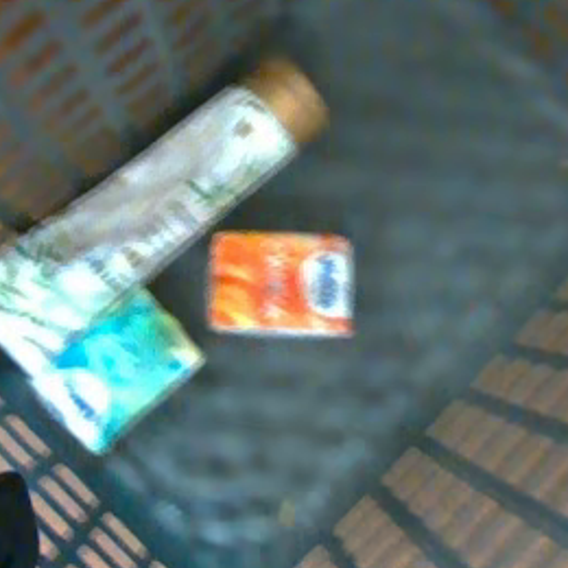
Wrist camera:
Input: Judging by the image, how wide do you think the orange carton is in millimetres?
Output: ~81 mm.
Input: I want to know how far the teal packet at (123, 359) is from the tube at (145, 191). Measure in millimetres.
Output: ~87 mm.
